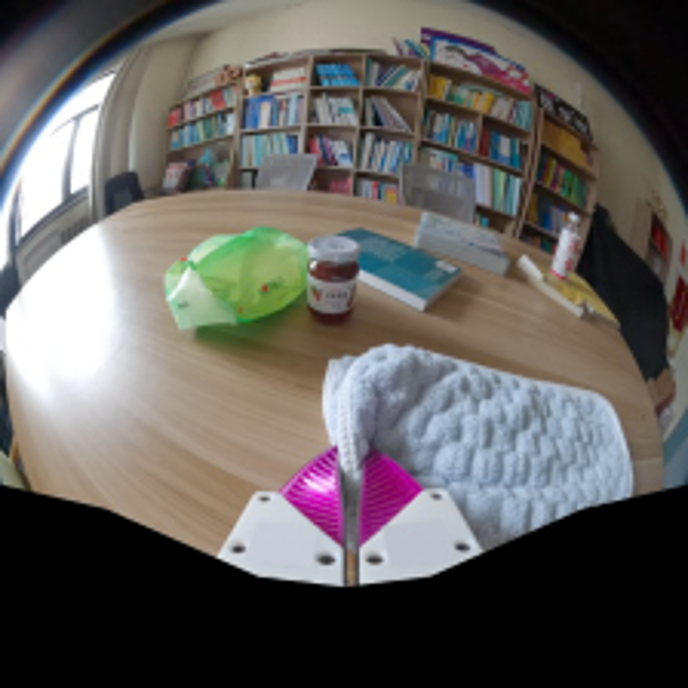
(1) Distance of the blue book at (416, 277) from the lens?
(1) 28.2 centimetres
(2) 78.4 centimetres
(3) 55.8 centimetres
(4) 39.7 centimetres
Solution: 4
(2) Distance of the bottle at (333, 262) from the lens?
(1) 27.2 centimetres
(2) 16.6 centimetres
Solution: 1
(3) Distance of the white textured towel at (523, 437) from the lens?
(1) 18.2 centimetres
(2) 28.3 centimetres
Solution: 1
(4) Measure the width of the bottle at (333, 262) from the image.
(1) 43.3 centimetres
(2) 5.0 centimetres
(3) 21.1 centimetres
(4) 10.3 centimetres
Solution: 2
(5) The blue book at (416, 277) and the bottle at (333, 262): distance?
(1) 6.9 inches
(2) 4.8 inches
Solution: 1
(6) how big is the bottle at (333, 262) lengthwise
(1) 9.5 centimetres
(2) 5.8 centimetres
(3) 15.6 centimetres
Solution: 1
